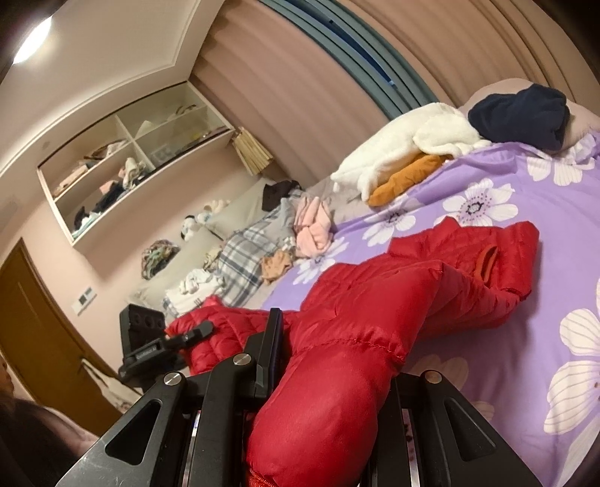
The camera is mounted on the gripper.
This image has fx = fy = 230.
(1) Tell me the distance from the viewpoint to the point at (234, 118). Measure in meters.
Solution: 1.751 m
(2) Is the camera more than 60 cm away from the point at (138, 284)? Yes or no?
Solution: yes
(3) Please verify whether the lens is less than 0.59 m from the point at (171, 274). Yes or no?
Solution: no
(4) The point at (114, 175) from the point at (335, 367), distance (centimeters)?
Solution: 198.6 cm
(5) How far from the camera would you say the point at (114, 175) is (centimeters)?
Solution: 127.1 cm
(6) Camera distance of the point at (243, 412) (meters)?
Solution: 0.062 m
